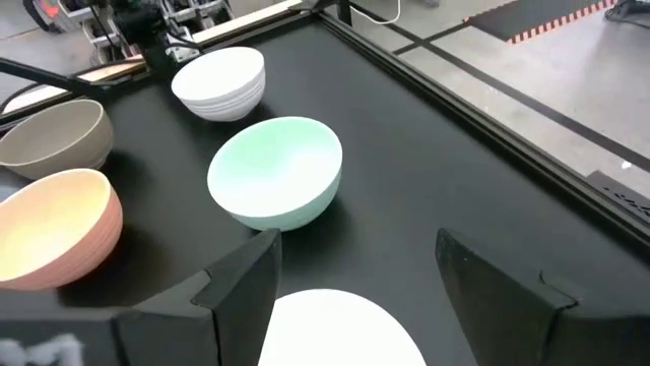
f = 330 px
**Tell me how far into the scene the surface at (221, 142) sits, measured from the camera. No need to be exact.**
51 cm.

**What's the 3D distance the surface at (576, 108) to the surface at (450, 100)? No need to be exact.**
161 cm.

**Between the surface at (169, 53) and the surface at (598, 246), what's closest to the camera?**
The surface at (598, 246).

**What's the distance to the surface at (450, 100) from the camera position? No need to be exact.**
47 cm.

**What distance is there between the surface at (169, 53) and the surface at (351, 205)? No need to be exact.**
53 cm.

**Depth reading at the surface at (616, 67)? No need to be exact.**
181 cm.

